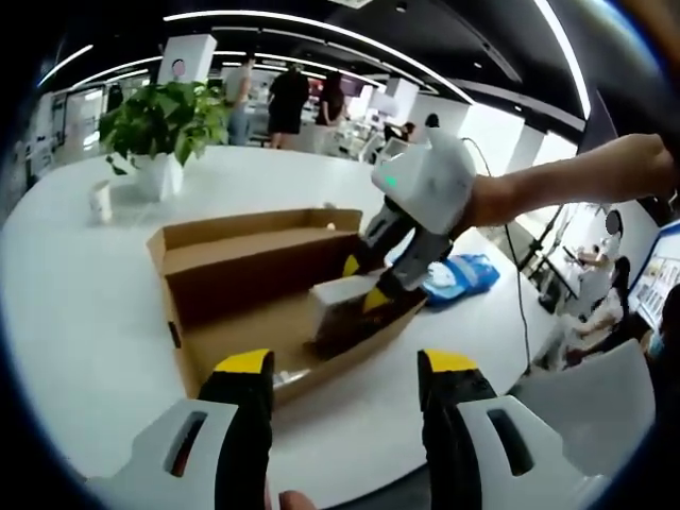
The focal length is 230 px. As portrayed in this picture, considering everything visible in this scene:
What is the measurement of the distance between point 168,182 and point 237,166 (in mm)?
321

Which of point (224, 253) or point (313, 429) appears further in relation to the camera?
point (224, 253)

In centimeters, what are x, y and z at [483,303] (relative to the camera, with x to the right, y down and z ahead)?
(32.9, 11.8, 46.3)

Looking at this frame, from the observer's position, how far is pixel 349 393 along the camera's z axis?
0.774 ft

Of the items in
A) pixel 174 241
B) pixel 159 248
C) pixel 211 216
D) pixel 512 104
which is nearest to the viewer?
pixel 159 248

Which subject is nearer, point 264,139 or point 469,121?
point 264,139

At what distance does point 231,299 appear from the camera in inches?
10.43

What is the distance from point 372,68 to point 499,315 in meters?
7.074

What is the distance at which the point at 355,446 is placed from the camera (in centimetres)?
18.2

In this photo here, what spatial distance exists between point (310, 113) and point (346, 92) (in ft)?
2.195

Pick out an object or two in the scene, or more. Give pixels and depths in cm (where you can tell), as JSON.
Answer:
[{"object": "box", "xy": [228, 255], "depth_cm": 24.2}, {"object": "pack", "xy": [342, 290], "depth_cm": 23.0}, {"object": "potted plant", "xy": [159, 128]}, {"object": "table", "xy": [74, 319]}]

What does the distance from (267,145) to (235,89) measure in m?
0.994

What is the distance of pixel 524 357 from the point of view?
0.343m

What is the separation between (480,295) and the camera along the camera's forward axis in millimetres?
482

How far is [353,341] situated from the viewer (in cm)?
29.4

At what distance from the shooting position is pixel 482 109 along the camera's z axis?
401.5 cm

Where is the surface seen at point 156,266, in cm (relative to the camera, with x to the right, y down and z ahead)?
(-20.1, 1.3, 17.4)

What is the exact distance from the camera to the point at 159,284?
0.256m
